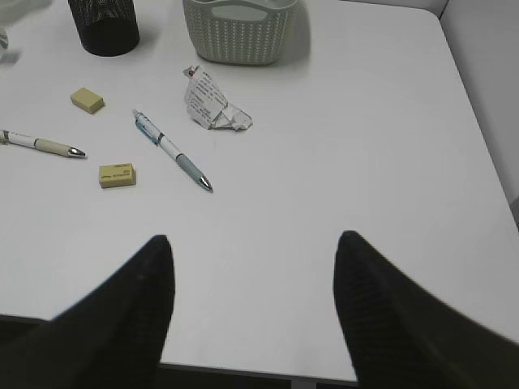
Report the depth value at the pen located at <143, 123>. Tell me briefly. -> Depth: 45.0 centimetres.
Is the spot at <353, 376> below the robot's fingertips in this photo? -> Yes.
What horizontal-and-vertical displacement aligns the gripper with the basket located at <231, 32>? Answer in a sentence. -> Move 2.3 centimetres left and 3.6 centimetres up to align with the basket.
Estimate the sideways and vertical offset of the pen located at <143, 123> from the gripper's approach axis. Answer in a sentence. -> The in-plane displacement from the gripper axis to the pen located at <143, 123> amounts to 12.2 centimetres left and 5.5 centimetres down.
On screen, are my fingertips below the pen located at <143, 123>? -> Yes.
